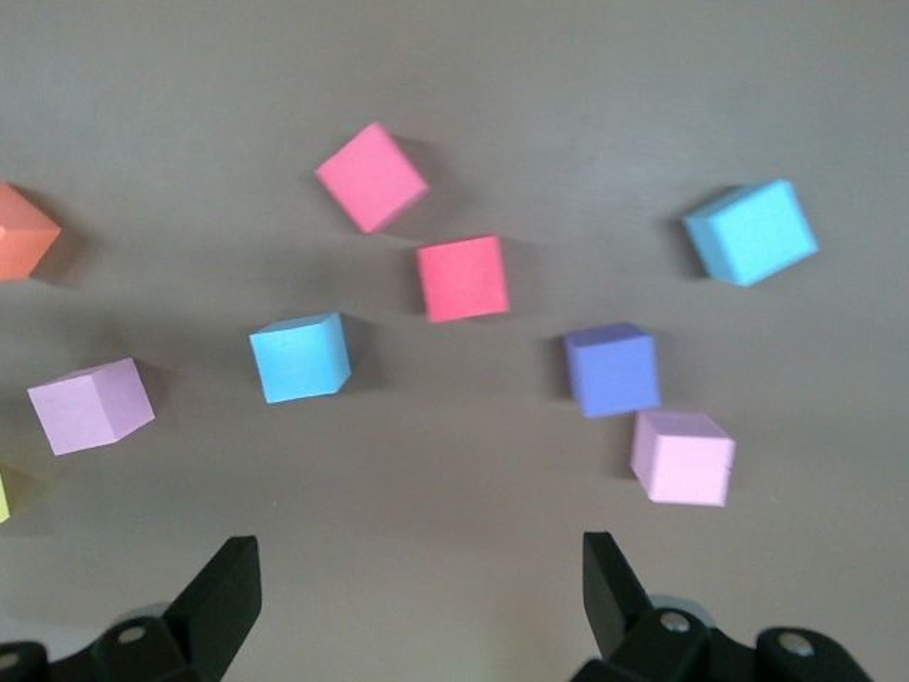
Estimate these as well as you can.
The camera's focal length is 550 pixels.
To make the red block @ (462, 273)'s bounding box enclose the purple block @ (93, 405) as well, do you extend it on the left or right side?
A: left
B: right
A
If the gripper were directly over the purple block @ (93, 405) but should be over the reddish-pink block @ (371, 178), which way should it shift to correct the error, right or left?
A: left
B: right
B
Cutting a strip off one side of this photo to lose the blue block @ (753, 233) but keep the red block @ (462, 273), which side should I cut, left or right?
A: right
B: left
A
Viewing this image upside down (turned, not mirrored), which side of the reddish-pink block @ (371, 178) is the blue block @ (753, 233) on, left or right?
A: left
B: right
A
